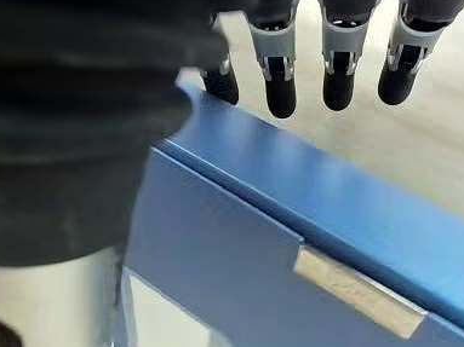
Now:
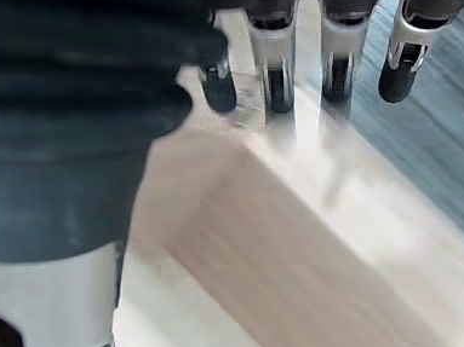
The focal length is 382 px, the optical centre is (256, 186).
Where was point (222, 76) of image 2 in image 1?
on the gripper
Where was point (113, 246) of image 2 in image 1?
on the gripper
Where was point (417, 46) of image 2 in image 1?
on the gripper
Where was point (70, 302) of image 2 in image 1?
on the gripper
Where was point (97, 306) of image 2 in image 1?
on the gripper
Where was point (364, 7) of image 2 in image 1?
on the gripper
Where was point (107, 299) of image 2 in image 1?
on the gripper
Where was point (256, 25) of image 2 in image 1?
on the gripper
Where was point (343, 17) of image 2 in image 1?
on the gripper
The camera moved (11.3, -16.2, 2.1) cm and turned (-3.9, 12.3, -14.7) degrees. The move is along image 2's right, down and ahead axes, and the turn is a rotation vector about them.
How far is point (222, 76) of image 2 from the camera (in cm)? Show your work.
Same point in image 1: it moves with the camera, so can't triangulate
Depth ≈ 15.8 cm
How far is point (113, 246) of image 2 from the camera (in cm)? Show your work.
Same point in image 1: it moves with the camera, so can't triangulate
Depth ≈ 6.5 cm
